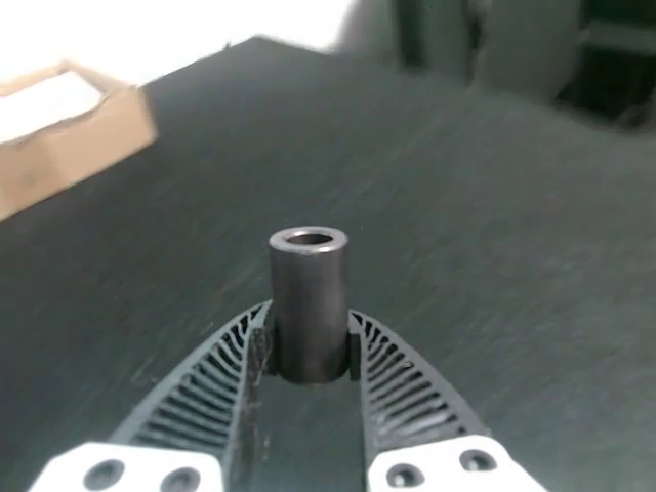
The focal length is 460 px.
Guess how far the dark cylindrical sleeve located at (306, 297) is from the lens. 114 mm from the camera.
Which sits further from the lens, the cardboard box located at (63, 132) or the spot at pixel (220, 412)? The cardboard box located at (63, 132) is further.
Say the depth of the spot at pixel (494, 432). Close to 203 mm.
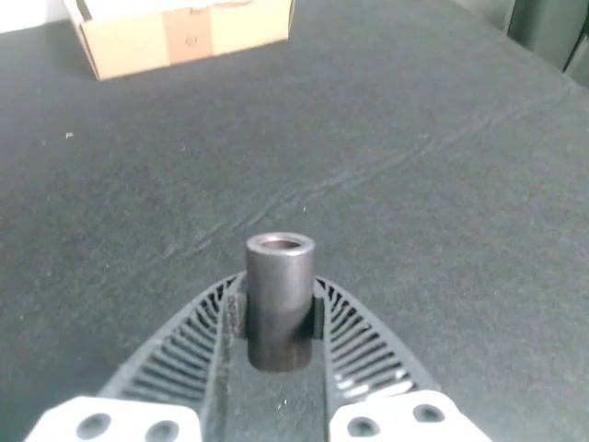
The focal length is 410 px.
Guess how far the dark sleeve located at (279, 276) is from the lens. 115 mm from the camera.
Which sits further from the lens, the spot at pixel (474, 291) or the spot at pixel (109, 404)? The spot at pixel (474, 291) is further.
Say the depth of the spot at pixel (434, 182). Close to 321 mm.
